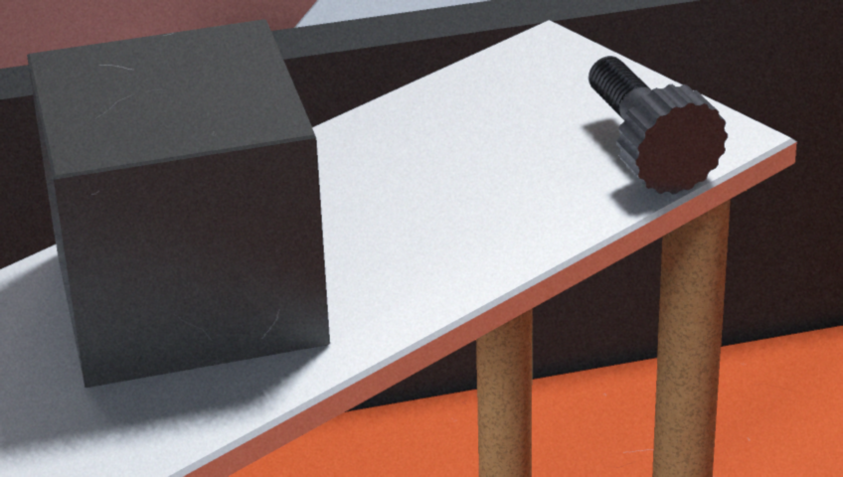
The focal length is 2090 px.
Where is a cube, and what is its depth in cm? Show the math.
Pixel: (182, 201)
Edges: (162, 34), (213, 365)
Span in the image = √((213 - 162)² + (365 - 34)²) = 335 px
Actual span ≈ 7.2 cm
Distance from the camera = focal length · actual span / span in the image = 2090 · 7.2 / 335 = 44.9 cm
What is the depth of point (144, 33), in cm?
245.0
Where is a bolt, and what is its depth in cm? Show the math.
Pixel: (661, 127)
Edges: (620, 150), (685, 85)
Span in the image = √((685 - 620)² + (150 - 85)²) = 92 px
Actual span ≈ 2.1 cm
Distance from the camera = focal length · actual span / span in the image = 2090 · 2.1 / 92 = 47.7 cm
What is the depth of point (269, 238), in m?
0.42
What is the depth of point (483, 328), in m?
0.45
